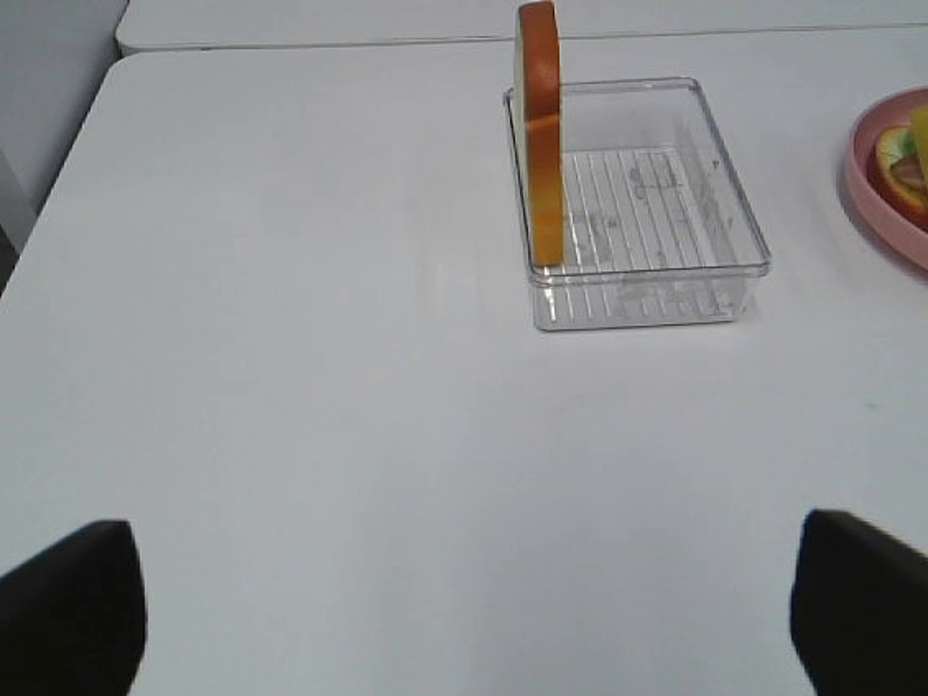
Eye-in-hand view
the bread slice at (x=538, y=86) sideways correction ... right 43 mm
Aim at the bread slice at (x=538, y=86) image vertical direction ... up
